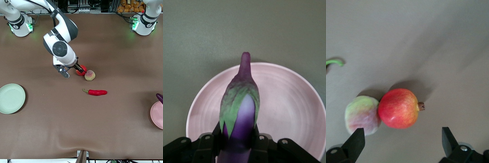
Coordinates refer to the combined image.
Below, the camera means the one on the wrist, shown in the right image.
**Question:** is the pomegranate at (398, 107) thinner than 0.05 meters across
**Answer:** No.

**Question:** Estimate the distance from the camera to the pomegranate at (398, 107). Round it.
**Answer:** The pomegranate at (398, 107) sits about 0.22 meters away.

